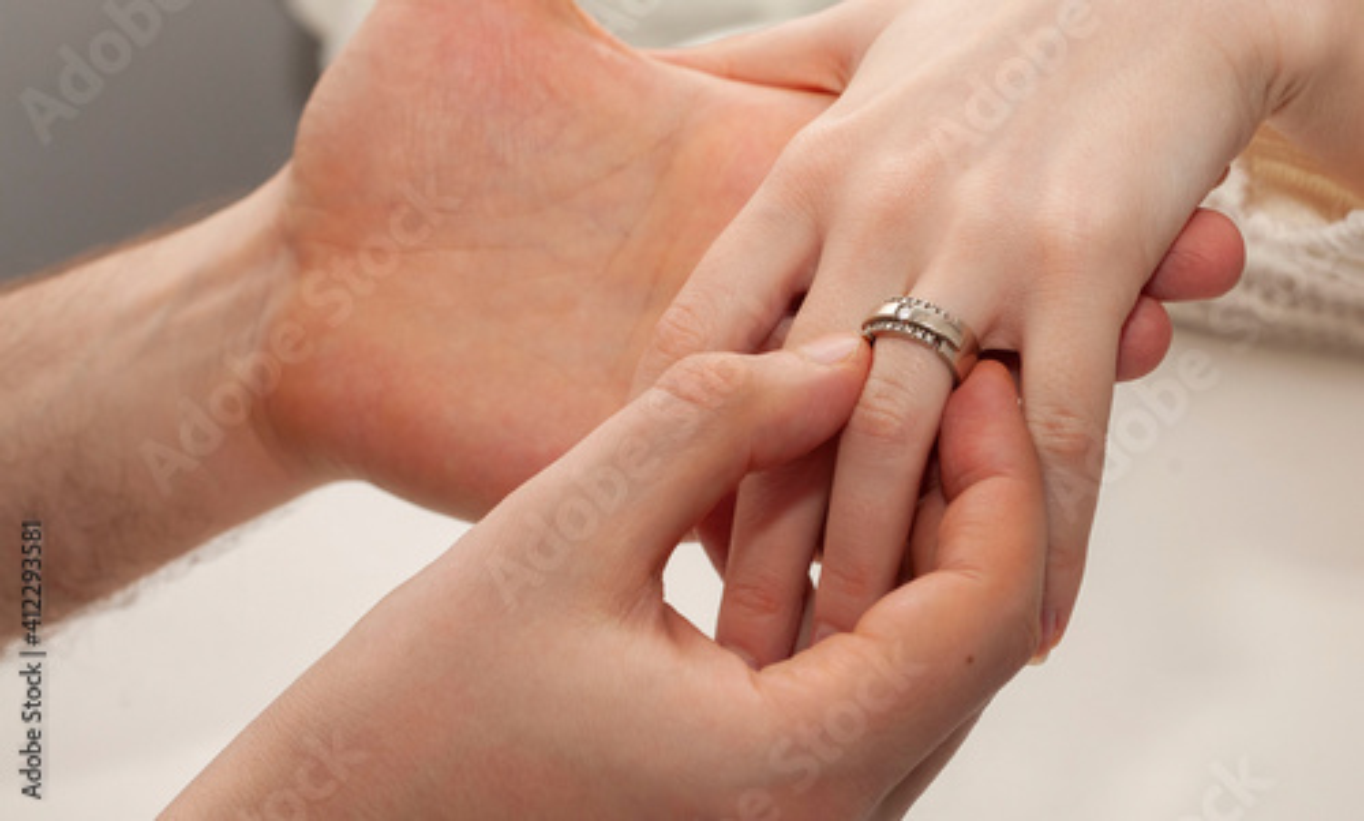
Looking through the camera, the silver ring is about 37.0 centimetres away.
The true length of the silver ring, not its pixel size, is 1.9 centimetres.
